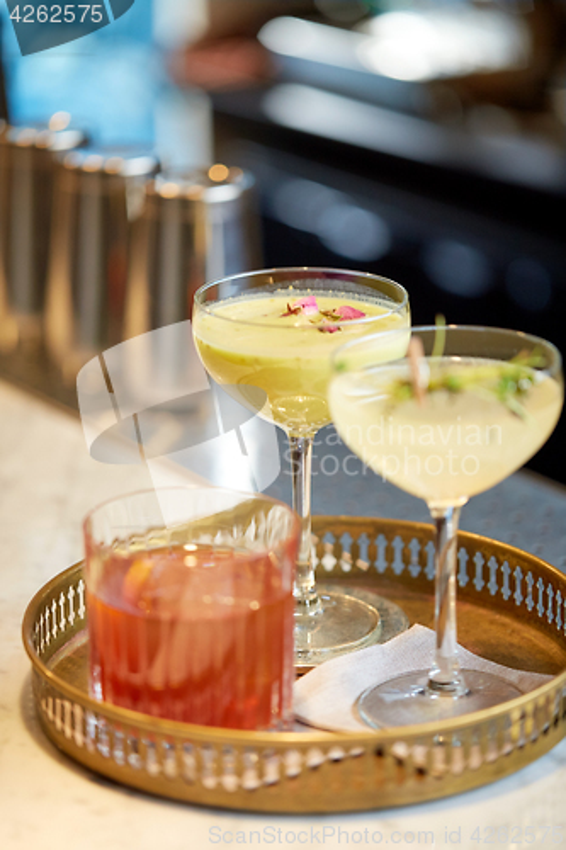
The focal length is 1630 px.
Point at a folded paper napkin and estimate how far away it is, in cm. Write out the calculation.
Position in the image: (376, 667)
Edges: (294, 694), (549, 677)
Size in pixels = sqrt((549 - 294)^2 + (694 - 677)^2) = 256 px
Physical size: about 10.5 cm
Distance from the camera = focal length * physical size / size in pixels = 1630 * 10.5 / 256 = 66.9 cm
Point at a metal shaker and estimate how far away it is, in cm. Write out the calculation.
Position in the image: (90, 254)
Edges: (70, 378), (107, 153)
Size in pixels = sqrt((107 - 70)^2 + (378 - 153)^2) = 228 px
Physical size: about 16.6 cm
Distance from the camera = focal length * physical size / size in pixels = 1630 * 16.6 / 228 = 118.7 cm
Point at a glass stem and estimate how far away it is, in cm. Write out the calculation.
Position in the image: (446, 607)
Edges: (446, 509), (447, 694)
Size in pixels = sqrt((447 - 446)^2 + (694 - 509)^2) = 185 px
Physical size: about 7.4 cm
Distance from the camera = focal length * physical size / size in pixels = 1630 * 7.4 / 185 = 65.2 cm
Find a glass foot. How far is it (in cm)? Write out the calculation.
Position in the image: (427, 701)
Edges: (357, 708), (520, 691)
Size in pixels = sqrt((520 - 357)^2 + (708 - 691)^2) = 164 px
Physical size: about 6.5 cm
Distance from the camera = focal length * physical size / size in pixels = 1630 * 6.5 / 164 = 64.6 cm
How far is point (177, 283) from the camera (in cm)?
113.3
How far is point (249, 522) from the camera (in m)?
0.64
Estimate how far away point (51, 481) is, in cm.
91.2
